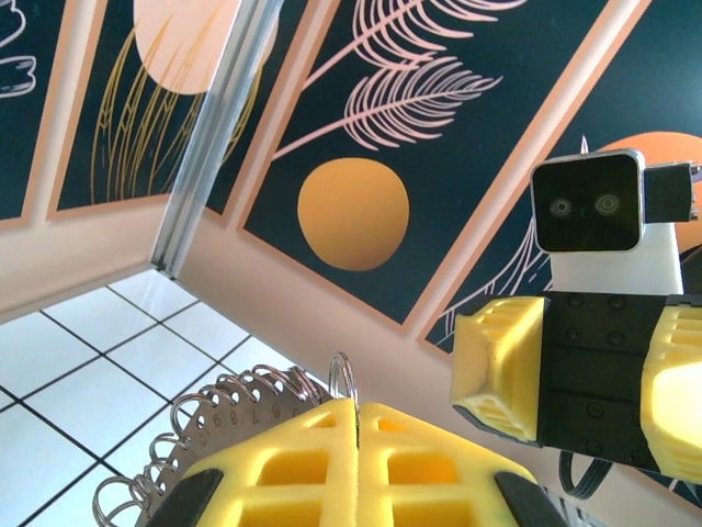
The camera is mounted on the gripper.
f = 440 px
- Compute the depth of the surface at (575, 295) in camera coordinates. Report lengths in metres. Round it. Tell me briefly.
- The surface at (575, 295) has a depth from the camera of 0.19m.
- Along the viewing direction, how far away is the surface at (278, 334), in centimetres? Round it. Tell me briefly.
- In this image, the depth of the surface at (278, 334) is roughly 76cm.
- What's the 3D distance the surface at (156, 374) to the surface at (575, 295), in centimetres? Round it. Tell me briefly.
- The vector from the surface at (156, 374) to the surface at (575, 295) has a length of 48cm.
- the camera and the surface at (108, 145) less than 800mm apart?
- yep
